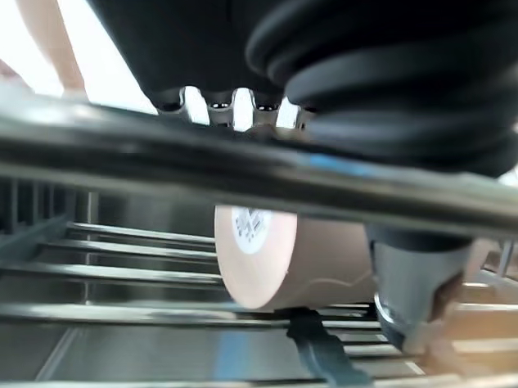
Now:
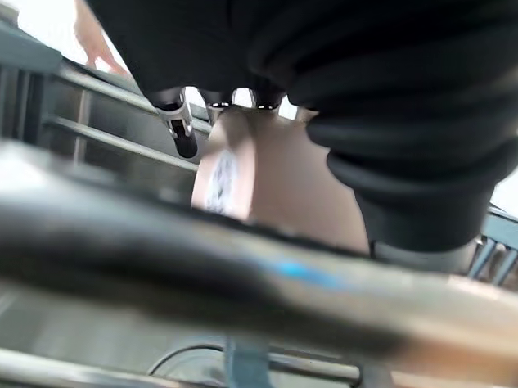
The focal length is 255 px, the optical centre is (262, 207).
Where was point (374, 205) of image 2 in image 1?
on the gripper
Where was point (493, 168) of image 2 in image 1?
on the gripper
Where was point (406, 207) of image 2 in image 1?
on the gripper
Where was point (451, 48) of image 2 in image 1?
on the gripper
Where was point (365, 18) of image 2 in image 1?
on the gripper
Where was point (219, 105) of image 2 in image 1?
on the gripper
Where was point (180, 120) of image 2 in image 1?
on the gripper
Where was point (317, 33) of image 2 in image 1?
on the gripper
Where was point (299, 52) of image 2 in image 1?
on the gripper
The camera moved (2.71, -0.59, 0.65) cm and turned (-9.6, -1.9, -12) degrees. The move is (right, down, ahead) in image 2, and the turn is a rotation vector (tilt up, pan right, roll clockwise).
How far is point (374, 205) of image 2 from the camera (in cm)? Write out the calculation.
Match in image 1: it moves with the camera, so can't triangulate
Depth ≈ 6.7 cm
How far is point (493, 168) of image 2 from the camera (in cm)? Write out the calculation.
Match in image 1: it moves with the camera, so can't triangulate
Depth ≈ 5.5 cm
